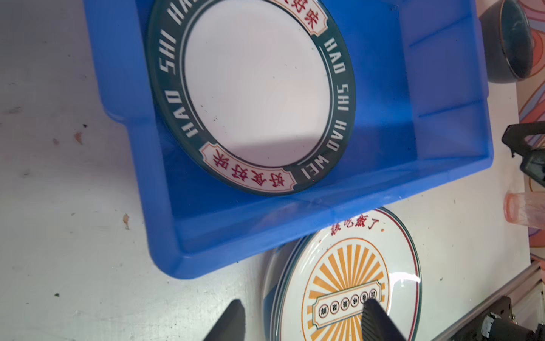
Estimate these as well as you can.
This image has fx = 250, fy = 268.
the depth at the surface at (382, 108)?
~32.6 cm
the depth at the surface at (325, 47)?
~26.7 cm
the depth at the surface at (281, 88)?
~24.7 cm
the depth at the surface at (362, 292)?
~27.7 cm
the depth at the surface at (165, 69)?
~19.5 cm
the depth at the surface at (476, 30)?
~27.2 cm
